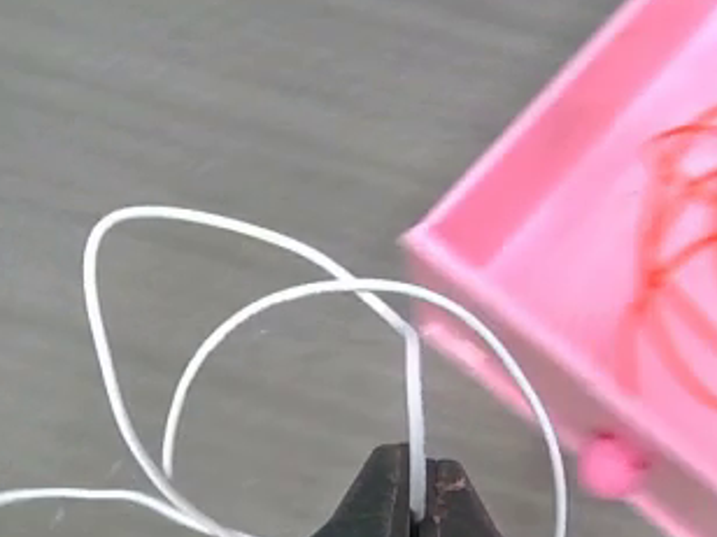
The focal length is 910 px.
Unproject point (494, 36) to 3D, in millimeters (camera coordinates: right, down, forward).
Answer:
(49, -82, 331)

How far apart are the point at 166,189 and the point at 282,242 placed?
4.6cm

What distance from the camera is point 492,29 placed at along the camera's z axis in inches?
13.07

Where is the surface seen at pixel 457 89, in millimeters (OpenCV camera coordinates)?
(35, -62, 325)

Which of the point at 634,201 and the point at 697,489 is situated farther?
the point at 634,201

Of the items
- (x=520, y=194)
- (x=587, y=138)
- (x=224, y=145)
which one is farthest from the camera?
(x=224, y=145)

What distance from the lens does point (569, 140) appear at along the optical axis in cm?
27.7

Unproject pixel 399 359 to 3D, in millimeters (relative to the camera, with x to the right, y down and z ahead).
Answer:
(13, 29, 291)

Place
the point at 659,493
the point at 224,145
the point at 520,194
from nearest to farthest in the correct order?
1. the point at 659,493
2. the point at 520,194
3. the point at 224,145

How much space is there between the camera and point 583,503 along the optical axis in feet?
0.88

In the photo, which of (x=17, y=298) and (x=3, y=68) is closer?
(x=17, y=298)

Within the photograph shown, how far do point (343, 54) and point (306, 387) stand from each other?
12.1 cm

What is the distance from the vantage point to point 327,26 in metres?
0.34

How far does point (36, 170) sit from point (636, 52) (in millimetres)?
204

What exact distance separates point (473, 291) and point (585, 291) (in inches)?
3.23

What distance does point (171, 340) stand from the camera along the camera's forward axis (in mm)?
301

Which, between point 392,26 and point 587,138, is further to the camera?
point 392,26

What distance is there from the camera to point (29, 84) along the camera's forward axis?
0.34m

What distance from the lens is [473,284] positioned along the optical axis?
219 mm

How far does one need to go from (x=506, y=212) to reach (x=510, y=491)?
0.09 meters

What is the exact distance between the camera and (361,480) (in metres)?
0.13

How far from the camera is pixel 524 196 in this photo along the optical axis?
0.916 feet

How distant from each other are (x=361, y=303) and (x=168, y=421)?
0.07m
